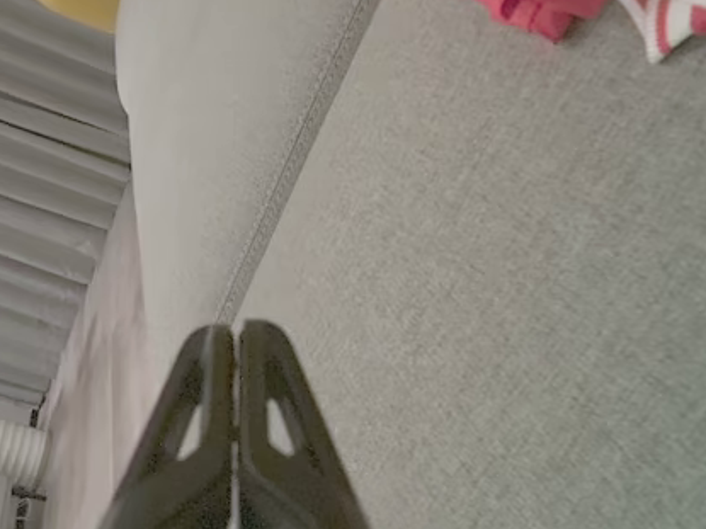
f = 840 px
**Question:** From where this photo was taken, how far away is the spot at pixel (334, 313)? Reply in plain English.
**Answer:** The spot at pixel (334, 313) appears at a camera distance of 30.8 centimetres.

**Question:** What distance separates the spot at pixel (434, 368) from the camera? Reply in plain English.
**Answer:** Relative to the camera, the spot at pixel (434, 368) sits at a depth of 23.7 centimetres.

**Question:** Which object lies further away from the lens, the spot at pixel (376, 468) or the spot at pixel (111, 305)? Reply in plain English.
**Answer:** Of the spot at pixel (376, 468) and the spot at pixel (111, 305), the more remote from the camera is the spot at pixel (111, 305).

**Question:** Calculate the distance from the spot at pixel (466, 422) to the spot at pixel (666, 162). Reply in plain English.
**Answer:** Measured point to point, the spot at pixel (466, 422) and the spot at pixel (666, 162) are 7.7 centimetres apart.

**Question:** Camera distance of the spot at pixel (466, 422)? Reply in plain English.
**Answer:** From the viewpoint of this photo, the spot at pixel (466, 422) is 21.8 centimetres away.

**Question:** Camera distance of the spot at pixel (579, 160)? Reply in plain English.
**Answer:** Along the camera's viewing axis, the spot at pixel (579, 160) is 21.6 centimetres out.

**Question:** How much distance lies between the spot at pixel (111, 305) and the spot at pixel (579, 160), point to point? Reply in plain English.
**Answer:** The estimated distance from the spot at pixel (579, 160) to the spot at pixel (111, 305) is 302.3 centimetres.

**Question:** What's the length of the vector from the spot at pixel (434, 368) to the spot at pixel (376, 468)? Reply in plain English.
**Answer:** The direct distance between the spot at pixel (434, 368) and the spot at pixel (376, 468) works out to 3.5 centimetres.

